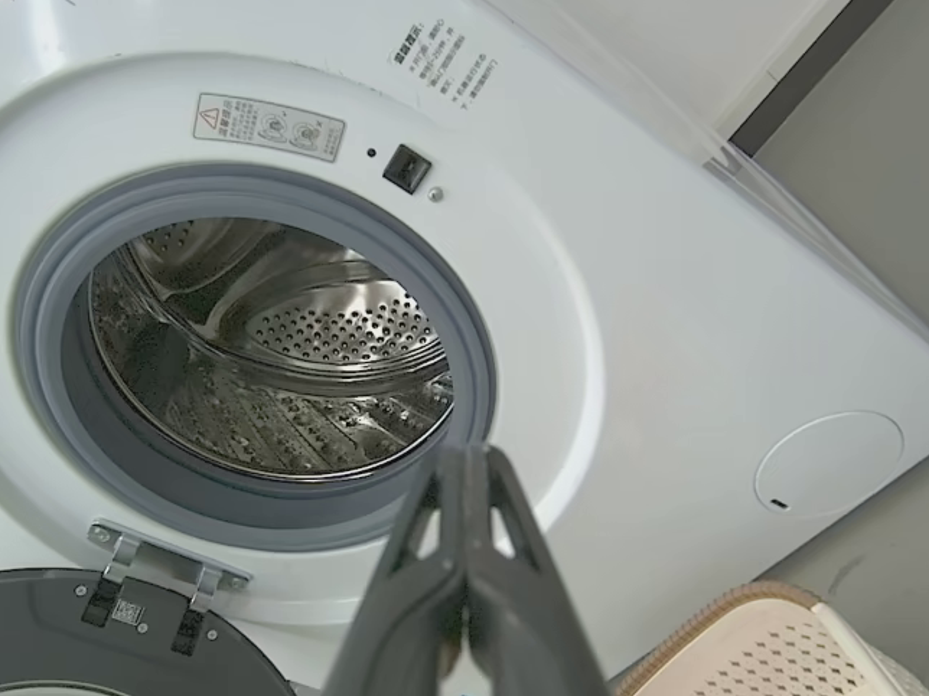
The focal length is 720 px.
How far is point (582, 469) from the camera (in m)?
0.553
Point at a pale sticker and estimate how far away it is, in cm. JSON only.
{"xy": [250, 121], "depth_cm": 40.3}
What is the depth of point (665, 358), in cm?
48.6
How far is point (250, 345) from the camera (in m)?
0.949
